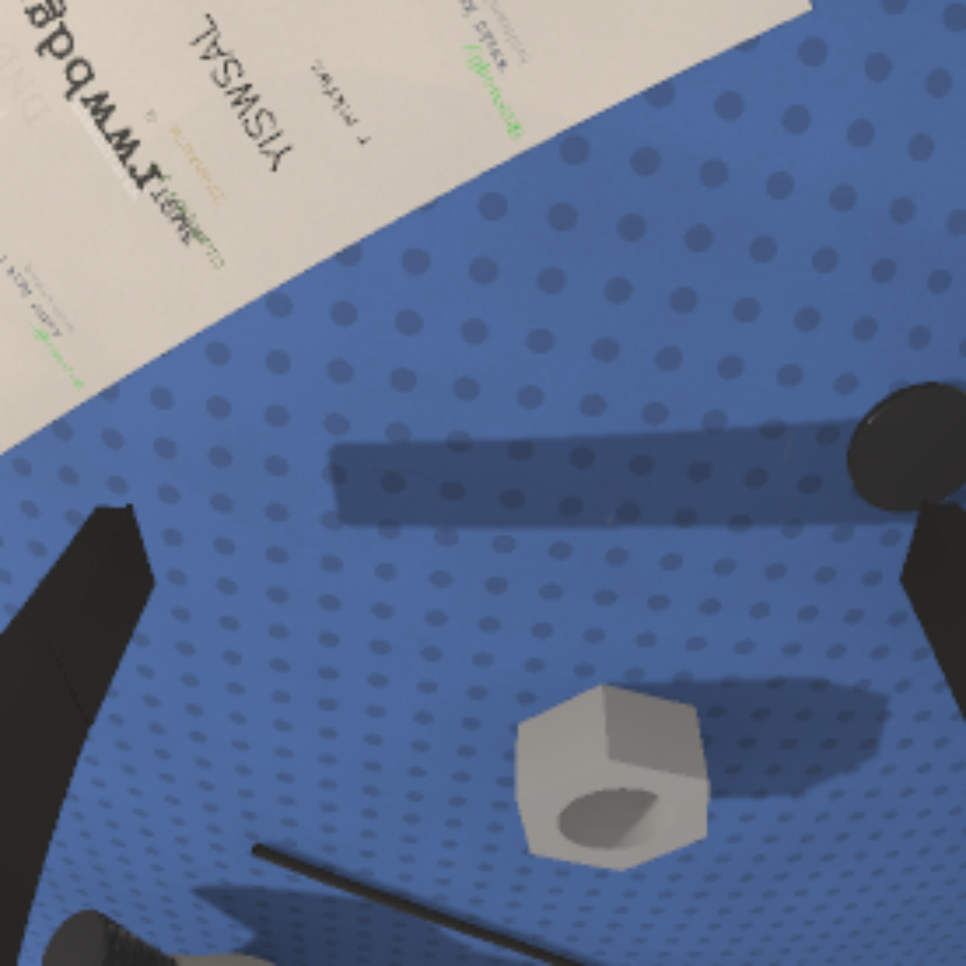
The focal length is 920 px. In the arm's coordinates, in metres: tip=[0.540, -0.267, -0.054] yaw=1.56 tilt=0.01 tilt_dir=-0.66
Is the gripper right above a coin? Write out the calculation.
Coin: pixel (915, 446)
Where the gripper would land: (527, 490)
Offset right in the image ≈ 0.057 m
Offset up in the image ≈ 0.009 m
Image right, in the arm's axes = (cos(yaw), sin(yaw)) = (cos(1.56), sin(1.56)) = (0.011, 1.000)
Image up, in the arm's axes = (-sin(yaw), cos(yaw)) = (-1.000, 0.011)
Move = offset right × image right + offset up × image up = 0.057 × (0.011, 1.000) + 0.009 × (-1.000, 0.011) = (-0.008, 0.057) m
Target = tip + move = (0.540, -0.267) + (-0.008, 0.057) = (0.532, -0.210) m
Length of the move = √((-0.008)² + 0.057²) = 0.058 m
Lined up (within 0.02 m)? 0.058 ≥ 0.02, so no
